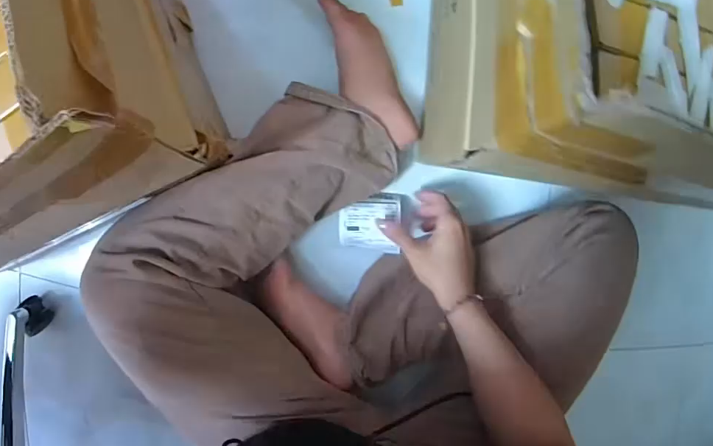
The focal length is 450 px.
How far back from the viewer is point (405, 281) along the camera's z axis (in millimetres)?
578

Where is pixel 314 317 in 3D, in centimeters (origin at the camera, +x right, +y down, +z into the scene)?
(-5.0, 11.8, 55.7)

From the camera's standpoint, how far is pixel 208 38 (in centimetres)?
55.9

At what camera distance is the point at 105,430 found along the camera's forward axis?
0.620 m

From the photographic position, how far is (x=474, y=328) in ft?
1.496

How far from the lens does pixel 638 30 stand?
0.391 meters

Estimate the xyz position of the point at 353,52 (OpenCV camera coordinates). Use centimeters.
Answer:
(0.3, -20.5, 52.3)

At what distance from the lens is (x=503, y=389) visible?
1.369ft

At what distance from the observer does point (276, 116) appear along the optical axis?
0.531 m

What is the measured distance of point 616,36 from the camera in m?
0.388

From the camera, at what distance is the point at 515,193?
0.616 m
